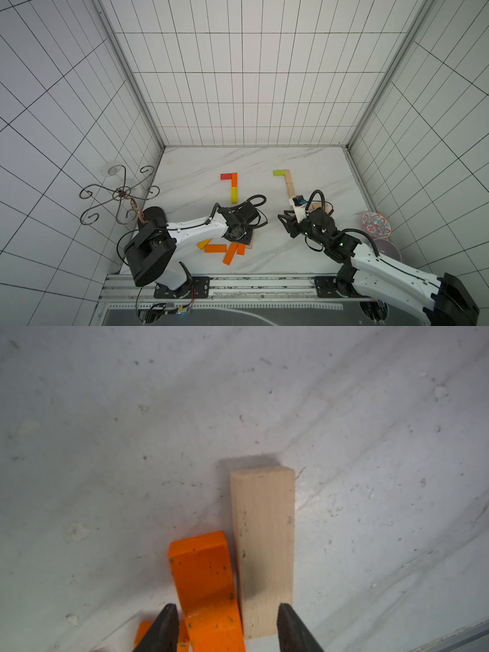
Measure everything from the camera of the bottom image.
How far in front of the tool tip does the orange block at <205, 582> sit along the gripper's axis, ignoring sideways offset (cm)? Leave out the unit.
1.2
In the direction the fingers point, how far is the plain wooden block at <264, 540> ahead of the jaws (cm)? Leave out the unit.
1.9
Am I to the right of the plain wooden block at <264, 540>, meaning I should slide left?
No.
